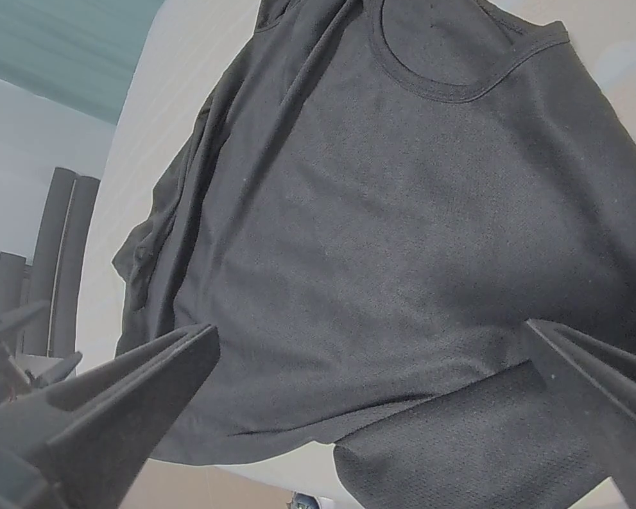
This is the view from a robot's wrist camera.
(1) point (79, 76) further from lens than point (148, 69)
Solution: yes
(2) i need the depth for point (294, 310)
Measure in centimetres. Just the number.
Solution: 22.1
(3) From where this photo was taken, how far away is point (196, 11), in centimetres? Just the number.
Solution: 61.1
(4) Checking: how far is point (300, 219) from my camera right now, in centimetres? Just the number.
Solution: 22.9
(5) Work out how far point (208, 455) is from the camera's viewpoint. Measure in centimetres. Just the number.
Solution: 27.8
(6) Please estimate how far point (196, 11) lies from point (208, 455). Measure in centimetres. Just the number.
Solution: 81.1
